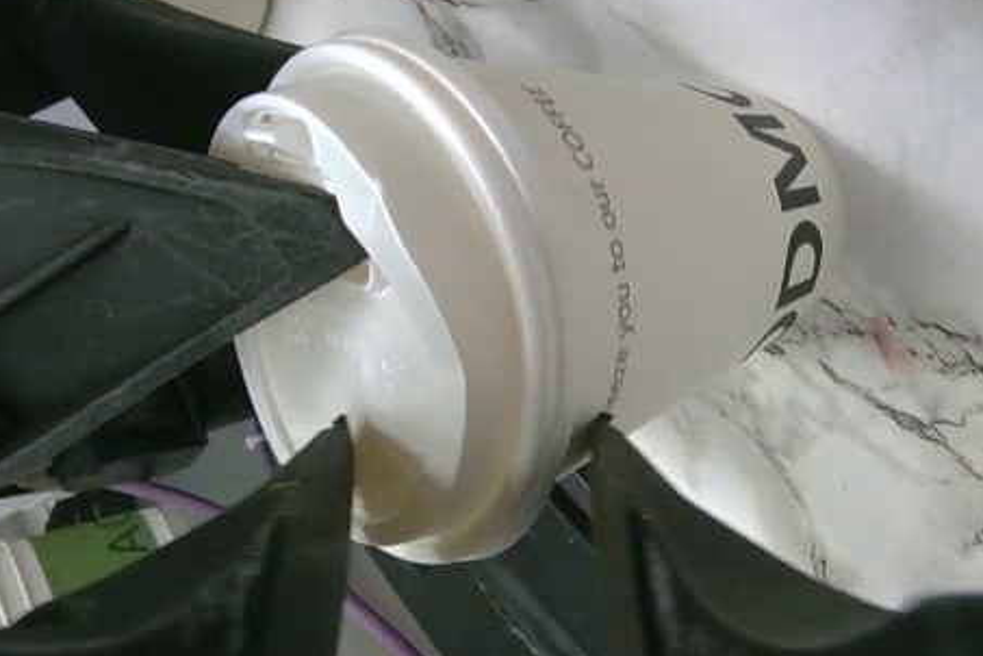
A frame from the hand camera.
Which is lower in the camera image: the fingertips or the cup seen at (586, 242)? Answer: The fingertips
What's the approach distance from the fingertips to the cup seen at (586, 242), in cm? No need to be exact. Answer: 1 centimetre
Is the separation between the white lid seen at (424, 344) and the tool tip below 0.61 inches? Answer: No
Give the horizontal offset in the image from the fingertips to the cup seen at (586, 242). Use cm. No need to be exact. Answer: Right: 2 centimetres
